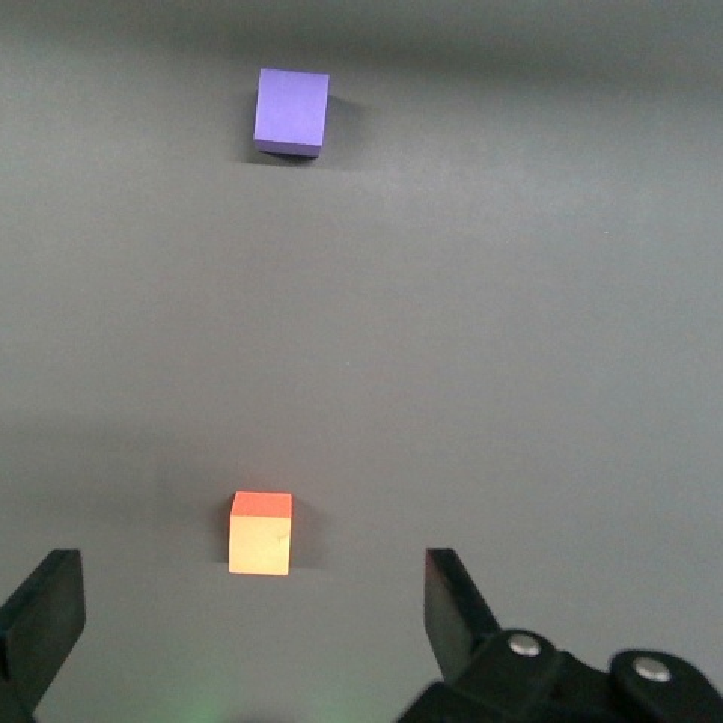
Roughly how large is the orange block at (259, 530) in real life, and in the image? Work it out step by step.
Physical size ≈ 8.4 cm
Edge pixels: (257, 574), (262, 491)
Apparent size = √((262 - 257)² + (574 - 491)²) = 83 px
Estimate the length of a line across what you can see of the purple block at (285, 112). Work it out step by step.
Physical size ≈ 6.3 cm
Edge pixels: (254, 109), (325, 116)
Apparent size = √((325 - 254)² + (116 - 109)²) = 71 px
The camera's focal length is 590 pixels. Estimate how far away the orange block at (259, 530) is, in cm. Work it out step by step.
Depth = focal length × physical size / apparent size = 590 × 8.4 / 83 = 59.7 cm
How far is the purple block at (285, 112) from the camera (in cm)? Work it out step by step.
Depth = focal length × physical size / apparent size = 590 × 6.3 / 71 = 52.4 cm
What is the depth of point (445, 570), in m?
0.135
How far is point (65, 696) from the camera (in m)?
0.686
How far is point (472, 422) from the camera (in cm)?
61.6
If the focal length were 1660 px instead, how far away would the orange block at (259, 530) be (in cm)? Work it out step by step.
Depth = focal length × physical size / apparent size = 1660 × 8.4 / 83 = 168.0 cm
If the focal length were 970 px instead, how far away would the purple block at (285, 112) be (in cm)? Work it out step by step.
Depth = focal length × physical size / apparent size = 970 × 6.3 / 71 = 86.1 cm
